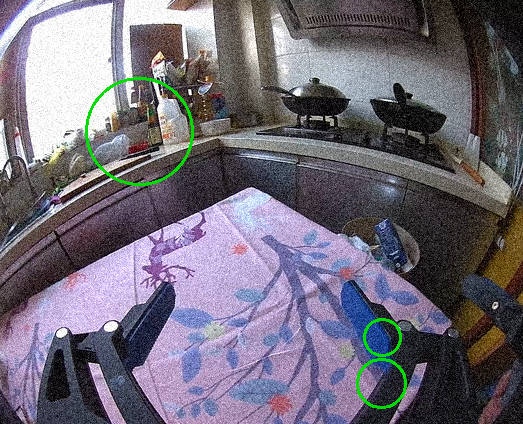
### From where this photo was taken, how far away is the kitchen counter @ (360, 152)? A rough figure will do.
approx. 53 centimeters

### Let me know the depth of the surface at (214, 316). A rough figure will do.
approx. 27 centimeters

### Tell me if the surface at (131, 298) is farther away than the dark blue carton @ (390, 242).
no

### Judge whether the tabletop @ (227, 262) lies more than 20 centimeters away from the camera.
yes

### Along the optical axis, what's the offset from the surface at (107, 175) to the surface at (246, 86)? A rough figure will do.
approx. 55 centimeters

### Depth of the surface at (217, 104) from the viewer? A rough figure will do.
approx. 96 centimeters

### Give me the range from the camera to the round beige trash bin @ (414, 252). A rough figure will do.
approx. 40 centimeters

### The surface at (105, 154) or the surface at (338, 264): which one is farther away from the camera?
the surface at (105, 154)

